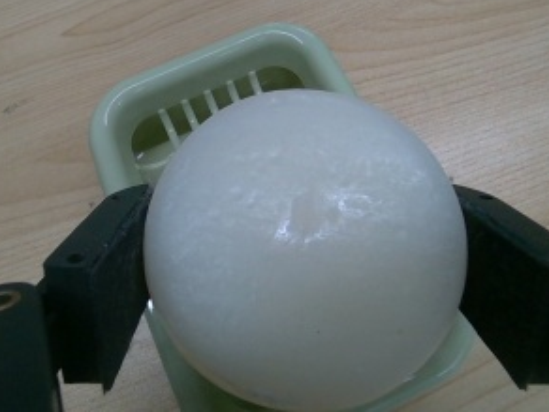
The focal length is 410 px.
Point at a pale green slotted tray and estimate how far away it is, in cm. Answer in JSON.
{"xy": [273, 59], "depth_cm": 14.2}
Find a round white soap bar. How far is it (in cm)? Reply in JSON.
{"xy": [305, 254], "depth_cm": 6.7}
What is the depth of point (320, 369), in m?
0.067
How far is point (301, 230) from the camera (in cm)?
6.8
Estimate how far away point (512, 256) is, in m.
0.071
